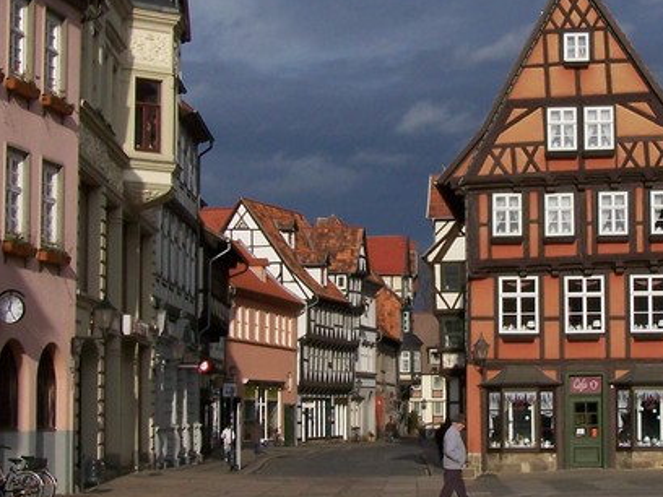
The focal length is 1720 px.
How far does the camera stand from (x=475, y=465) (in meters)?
46.8

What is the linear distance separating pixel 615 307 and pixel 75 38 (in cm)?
1908

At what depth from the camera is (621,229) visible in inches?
1866

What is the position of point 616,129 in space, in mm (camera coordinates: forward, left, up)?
(47965, -8027, 3365)

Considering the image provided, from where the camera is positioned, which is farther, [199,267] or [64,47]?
[199,267]

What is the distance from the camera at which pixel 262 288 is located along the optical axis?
78.1 m

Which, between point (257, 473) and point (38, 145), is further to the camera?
point (257, 473)

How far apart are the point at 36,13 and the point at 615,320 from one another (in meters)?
21.0

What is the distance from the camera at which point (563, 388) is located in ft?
153

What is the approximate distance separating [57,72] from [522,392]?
19.1 metres

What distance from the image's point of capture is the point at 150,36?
44.0 meters

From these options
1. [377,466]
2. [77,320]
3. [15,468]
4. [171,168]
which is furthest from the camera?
[377,466]

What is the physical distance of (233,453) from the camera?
49.6 metres

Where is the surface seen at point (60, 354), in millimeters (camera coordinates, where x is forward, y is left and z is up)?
(33347, 5099, -2010)

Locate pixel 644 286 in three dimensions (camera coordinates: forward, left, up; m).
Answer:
(46.90, -8.61, -1.06)

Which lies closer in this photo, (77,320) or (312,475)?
(77,320)

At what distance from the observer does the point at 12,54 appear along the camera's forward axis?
30726 mm

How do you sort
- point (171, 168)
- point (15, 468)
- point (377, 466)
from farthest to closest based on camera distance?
1. point (377, 466)
2. point (171, 168)
3. point (15, 468)

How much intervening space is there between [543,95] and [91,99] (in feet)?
50.4

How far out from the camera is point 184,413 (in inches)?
2183

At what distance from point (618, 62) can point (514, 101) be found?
316 cm

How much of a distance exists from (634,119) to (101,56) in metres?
16.0

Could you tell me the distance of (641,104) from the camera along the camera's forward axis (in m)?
48.0
